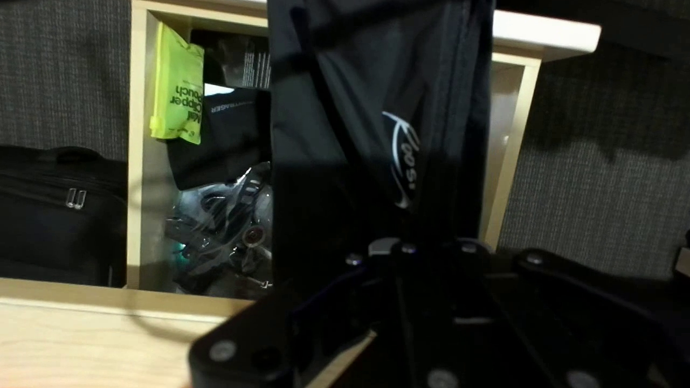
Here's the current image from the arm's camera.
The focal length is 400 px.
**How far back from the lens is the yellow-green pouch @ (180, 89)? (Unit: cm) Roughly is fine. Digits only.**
36

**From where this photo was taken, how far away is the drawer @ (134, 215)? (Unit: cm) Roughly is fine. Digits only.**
35

